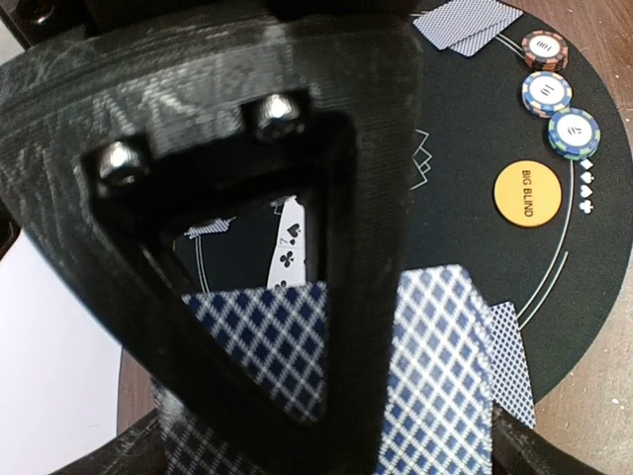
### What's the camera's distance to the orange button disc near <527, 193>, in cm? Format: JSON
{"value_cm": 20.0}

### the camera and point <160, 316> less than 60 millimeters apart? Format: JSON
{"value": true}

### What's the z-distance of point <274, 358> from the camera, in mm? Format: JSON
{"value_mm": 53}

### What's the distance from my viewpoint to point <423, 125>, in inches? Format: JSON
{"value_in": 10.1}

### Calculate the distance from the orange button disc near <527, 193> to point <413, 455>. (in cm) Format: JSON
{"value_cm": 20.7}

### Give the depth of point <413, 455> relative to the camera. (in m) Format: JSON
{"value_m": 0.052}

